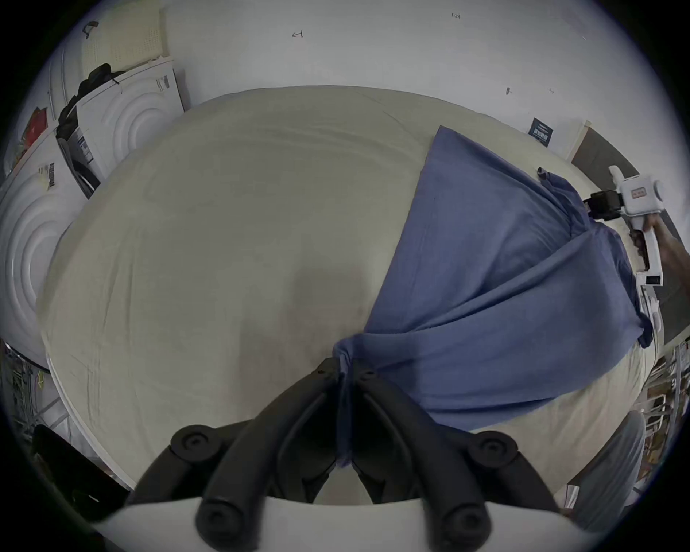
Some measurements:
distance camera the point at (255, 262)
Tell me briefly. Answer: About 5.5 inches.
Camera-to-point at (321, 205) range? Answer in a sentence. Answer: It's roughly 6.7 inches from the lens.
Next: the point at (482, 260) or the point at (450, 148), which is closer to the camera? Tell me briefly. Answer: Closer: the point at (482, 260)
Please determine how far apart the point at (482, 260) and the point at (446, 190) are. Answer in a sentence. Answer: I'd say 3.2 inches.
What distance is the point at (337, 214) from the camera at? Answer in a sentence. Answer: That's 6.5 inches.
